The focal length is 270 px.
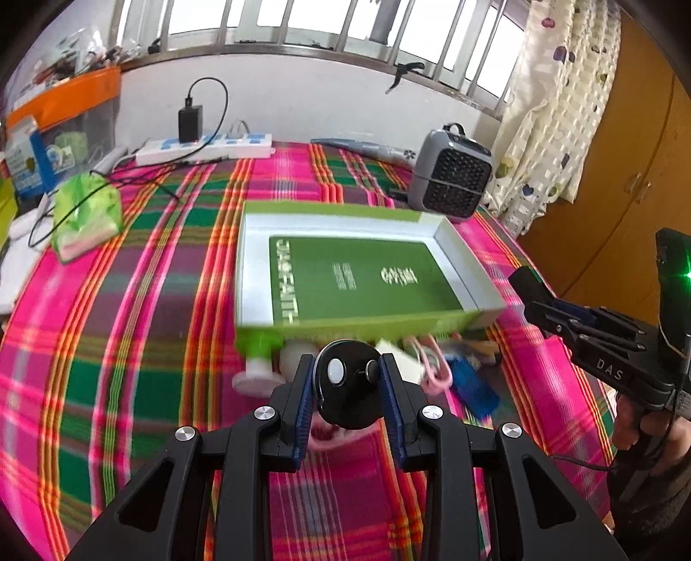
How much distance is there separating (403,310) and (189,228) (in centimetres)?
23.4

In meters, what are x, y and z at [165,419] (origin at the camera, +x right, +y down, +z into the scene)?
(-0.116, 0.081, 0.129)

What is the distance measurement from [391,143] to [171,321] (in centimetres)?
69.4

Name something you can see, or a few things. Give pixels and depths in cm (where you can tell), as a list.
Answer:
- white power strip (207, 149): 35.3 cm
- green tissue pack (84, 211)
- open green box (345, 319)
- box floor (363, 277): 25.2 cm

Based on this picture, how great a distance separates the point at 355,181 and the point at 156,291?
1.092 ft

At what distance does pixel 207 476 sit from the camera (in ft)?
0.189

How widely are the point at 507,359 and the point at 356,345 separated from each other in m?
0.197

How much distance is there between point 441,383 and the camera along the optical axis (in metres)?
0.176

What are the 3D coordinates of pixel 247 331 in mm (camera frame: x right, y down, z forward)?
(-60, 23, 154)

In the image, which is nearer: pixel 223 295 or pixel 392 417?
pixel 392 417

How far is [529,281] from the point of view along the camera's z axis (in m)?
0.184

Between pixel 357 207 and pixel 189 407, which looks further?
pixel 357 207

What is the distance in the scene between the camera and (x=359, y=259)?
0.876 feet

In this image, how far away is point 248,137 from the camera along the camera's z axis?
39.5 centimetres

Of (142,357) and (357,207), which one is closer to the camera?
(142,357)

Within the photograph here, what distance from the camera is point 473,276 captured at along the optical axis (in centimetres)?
26.9

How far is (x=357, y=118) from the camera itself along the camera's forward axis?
0.571 meters

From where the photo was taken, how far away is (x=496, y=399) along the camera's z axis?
0.176m
